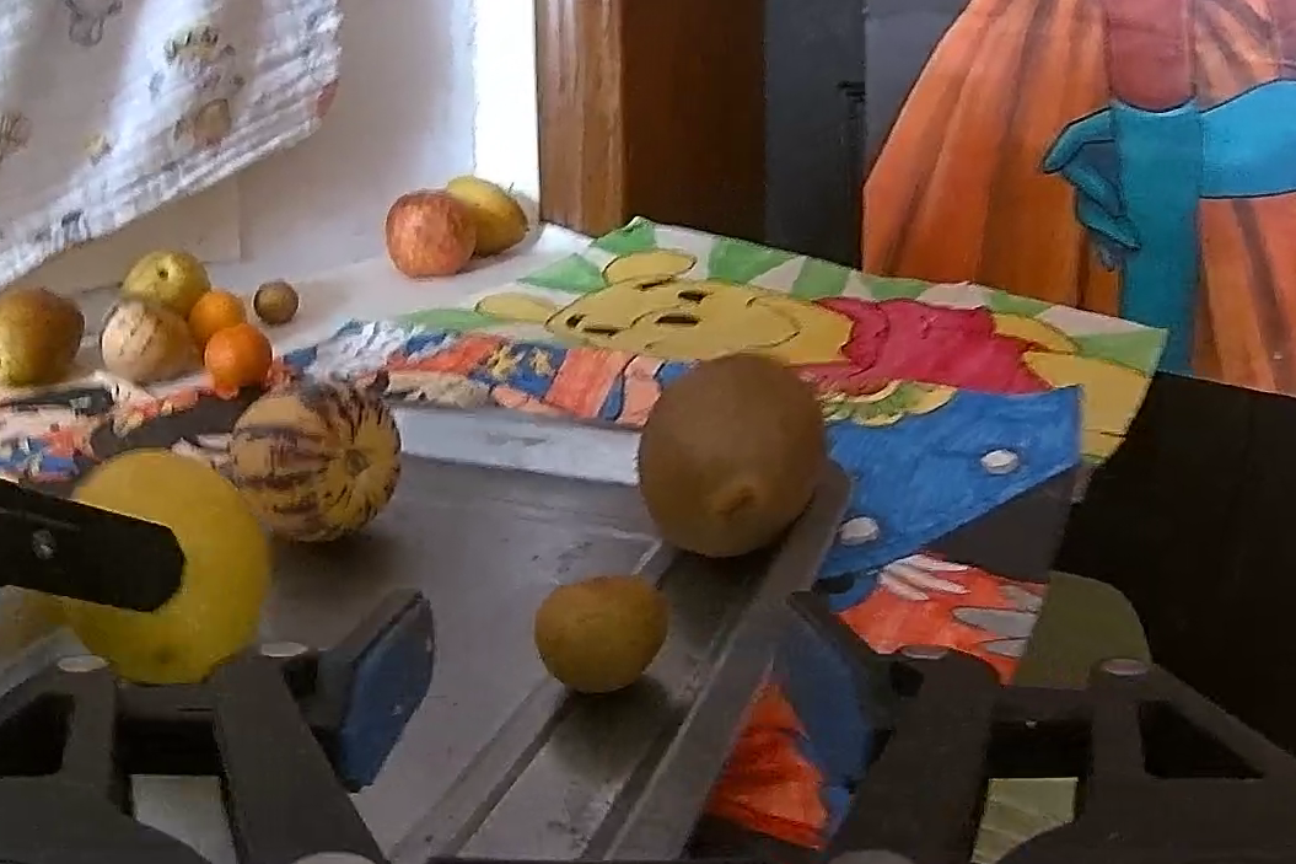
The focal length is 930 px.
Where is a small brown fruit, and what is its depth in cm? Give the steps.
Pixel: (601, 632)
Endpoints: (533, 635), (667, 635)
Size in pixels = 667 - 533 = 134 px
Real size: about 2.9 cm
Depth = focal length * real size / size in pixels = 930 * 2.9 / 134 = 20.1 cm
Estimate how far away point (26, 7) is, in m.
0.391
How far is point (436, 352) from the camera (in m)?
0.431
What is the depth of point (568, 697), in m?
0.200
